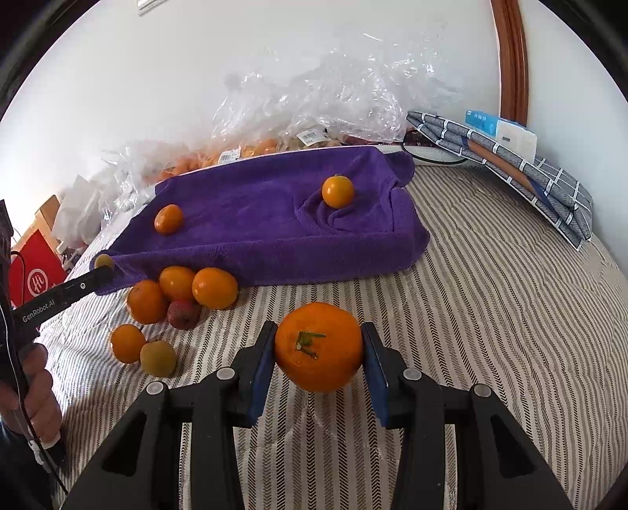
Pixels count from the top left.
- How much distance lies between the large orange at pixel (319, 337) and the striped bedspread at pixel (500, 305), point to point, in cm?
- roughly 14.2 cm
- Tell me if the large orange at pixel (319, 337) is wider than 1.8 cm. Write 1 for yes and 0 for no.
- 1
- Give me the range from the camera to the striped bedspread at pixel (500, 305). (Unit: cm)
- roughly 14.1 cm
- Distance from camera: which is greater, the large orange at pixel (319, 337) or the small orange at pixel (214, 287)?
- the small orange
